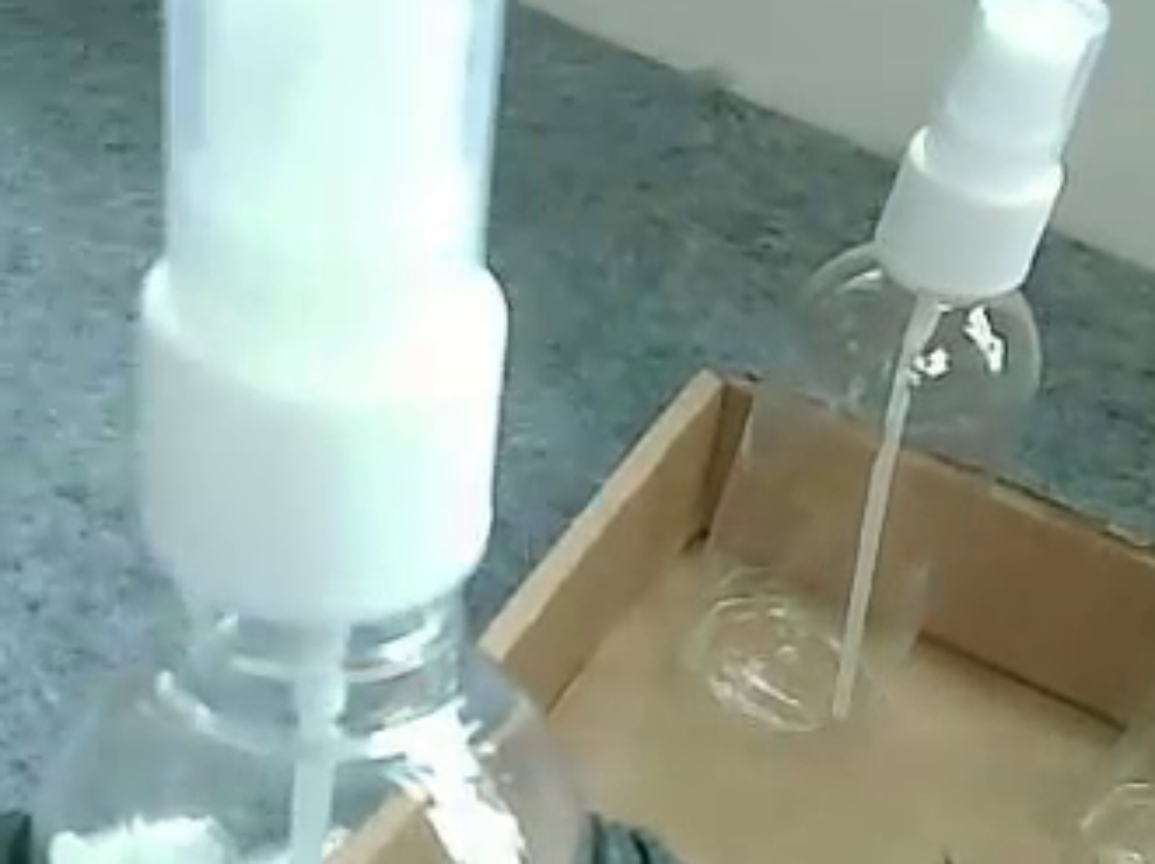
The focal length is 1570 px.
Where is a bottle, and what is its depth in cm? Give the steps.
Pixel: (918, 334)
Endpoints: (798, 302), (1028, 404)
Apparent size = sqrt((1028 - 798)**2 + (404 - 302)**2) = 252 px
Real size ~ 3.9 cm
Depth = focal length * real size / apparent size = 1570 * 3.9 / 252 = 24.3 cm
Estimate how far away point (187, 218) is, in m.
0.083
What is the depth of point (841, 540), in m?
0.271
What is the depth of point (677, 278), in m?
0.409
